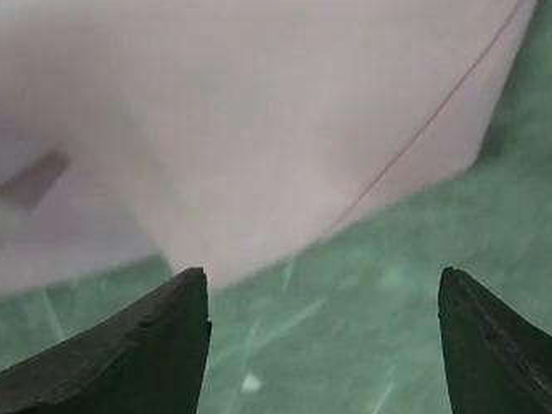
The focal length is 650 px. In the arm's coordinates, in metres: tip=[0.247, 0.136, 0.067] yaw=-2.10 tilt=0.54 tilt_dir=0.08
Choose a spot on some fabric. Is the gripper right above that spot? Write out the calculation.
Fabric: at (118, 37)
Where the gripper would land: (382, 200)
Error right in the image ≈ -0.086 m
Error up in the image ≈ 0.042 m
Image right, in the arm's axes = (cos(yaw), sin(yaw)) = (cos(-2.10), sin(-2.10)) = (-0.505, -0.863)
Image up, in the arm's axes = (-sin(yaw), cos(yaw)) = (0.863, -0.505)
Move = error right × image right + error up × image up = -0.086 × (-0.505, -0.863) + 0.042 × (0.863, -0.505) = (0.080, 0.053) m
Target = tip + move = (0.247, 0.136) + (0.080, 0.053) = (0.327, 0.189) m
Distance to move = √(0.080² + 0.053²) = 0.096 m
Lined up (within 0.02 m)? 0.096 ≥ 0.02, so no
